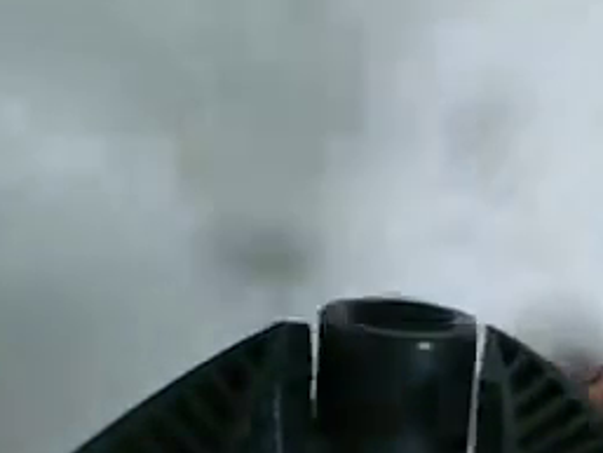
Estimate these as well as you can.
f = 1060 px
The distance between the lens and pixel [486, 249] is 14.1cm.
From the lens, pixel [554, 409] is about 11.3cm away.
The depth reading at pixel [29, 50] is 13.6cm.
